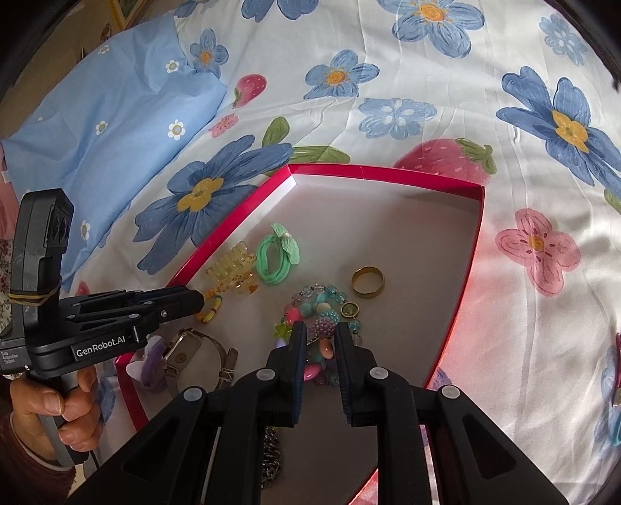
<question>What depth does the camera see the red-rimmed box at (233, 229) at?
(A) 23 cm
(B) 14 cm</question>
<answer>(A) 23 cm</answer>
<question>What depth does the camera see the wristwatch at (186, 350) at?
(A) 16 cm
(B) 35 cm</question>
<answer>(A) 16 cm</answer>
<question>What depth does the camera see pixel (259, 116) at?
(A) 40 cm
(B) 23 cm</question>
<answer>(A) 40 cm</answer>
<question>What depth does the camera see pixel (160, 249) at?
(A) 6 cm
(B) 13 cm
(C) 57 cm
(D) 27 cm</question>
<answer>(D) 27 cm</answer>
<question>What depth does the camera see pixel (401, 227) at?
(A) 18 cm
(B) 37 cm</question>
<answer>(A) 18 cm</answer>
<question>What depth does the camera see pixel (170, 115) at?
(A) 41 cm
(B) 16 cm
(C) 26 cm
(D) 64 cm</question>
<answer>(A) 41 cm</answer>
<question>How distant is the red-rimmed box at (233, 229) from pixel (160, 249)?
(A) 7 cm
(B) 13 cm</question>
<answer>(B) 13 cm</answer>
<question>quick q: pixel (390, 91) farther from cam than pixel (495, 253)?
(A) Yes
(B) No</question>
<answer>(A) Yes</answer>
